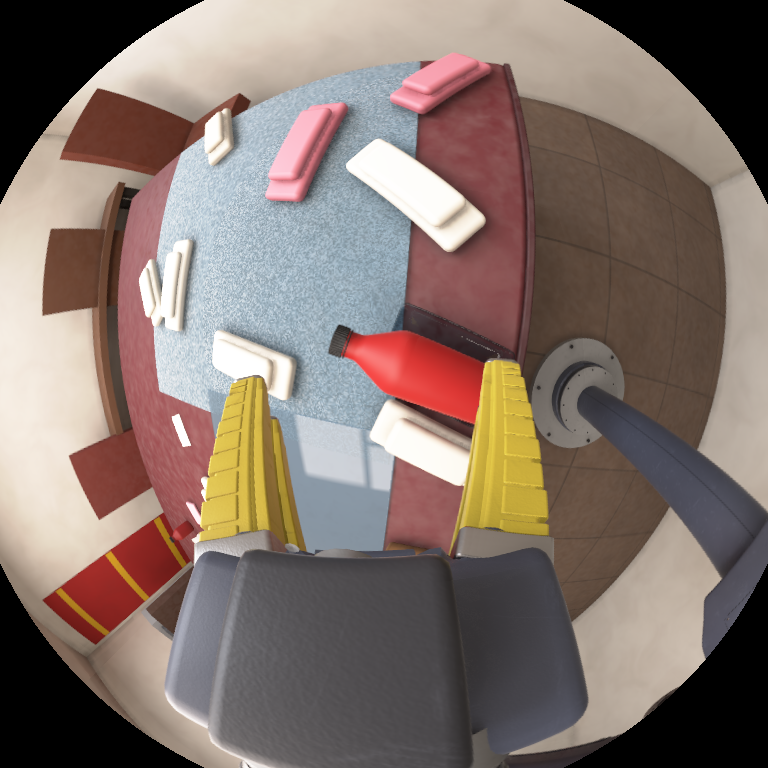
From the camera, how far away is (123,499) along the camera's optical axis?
1.03m

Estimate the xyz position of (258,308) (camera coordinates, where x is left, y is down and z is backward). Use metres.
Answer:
(0.269, -0.162, -0.486)

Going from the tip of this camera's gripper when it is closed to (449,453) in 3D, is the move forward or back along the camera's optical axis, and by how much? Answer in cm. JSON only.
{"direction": "forward", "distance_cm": 24.2}

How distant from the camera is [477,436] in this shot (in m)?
0.09

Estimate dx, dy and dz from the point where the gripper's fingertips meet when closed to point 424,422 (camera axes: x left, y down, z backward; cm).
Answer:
(-7.2, 5.6, -26.8)

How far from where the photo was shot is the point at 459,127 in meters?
0.29

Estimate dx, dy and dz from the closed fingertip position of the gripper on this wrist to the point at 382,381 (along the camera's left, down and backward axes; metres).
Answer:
(-0.004, -0.011, -0.171)

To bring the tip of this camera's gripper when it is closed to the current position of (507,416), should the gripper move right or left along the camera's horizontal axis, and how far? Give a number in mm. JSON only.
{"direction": "right", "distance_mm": 53}

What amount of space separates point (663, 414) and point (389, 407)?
5.416ft

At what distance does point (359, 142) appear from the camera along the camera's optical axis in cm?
34.2

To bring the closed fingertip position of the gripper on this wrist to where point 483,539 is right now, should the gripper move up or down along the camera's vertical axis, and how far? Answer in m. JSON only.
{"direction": "down", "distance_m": 0.028}

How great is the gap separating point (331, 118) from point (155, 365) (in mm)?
970

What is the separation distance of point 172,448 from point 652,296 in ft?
7.77

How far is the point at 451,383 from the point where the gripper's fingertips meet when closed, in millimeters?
186

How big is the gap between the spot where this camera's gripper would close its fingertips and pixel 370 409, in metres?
0.32

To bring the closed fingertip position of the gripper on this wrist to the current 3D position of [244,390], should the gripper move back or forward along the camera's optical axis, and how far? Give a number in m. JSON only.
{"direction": "back", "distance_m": 0.028}

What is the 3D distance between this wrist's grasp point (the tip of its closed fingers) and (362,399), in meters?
0.32

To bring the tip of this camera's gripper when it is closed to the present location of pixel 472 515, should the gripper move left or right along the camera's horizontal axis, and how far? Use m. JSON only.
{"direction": "right", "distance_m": 0.029}

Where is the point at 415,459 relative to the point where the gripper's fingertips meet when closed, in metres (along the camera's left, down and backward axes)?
(-0.057, 0.116, -0.258)

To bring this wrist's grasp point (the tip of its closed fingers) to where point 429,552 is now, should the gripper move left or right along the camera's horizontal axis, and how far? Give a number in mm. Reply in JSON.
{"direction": "right", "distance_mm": 16}
